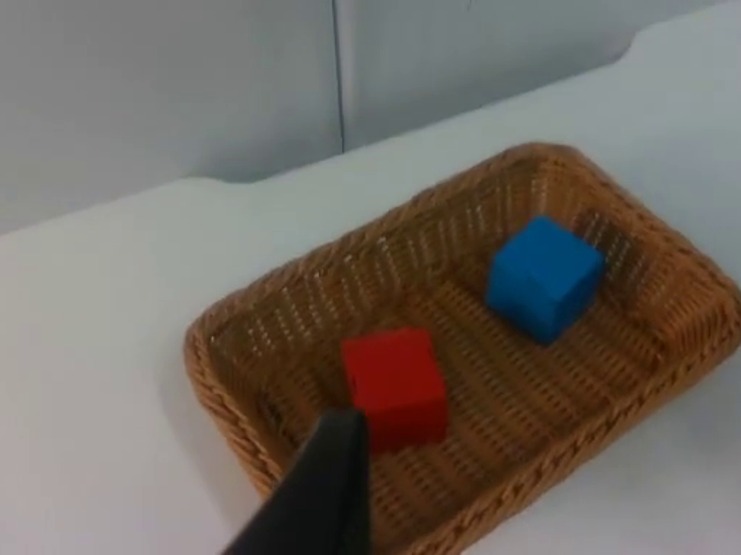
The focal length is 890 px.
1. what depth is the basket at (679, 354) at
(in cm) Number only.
53.7
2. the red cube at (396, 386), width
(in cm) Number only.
5.1
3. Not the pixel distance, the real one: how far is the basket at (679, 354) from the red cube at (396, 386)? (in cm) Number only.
17.8
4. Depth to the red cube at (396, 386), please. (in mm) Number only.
486
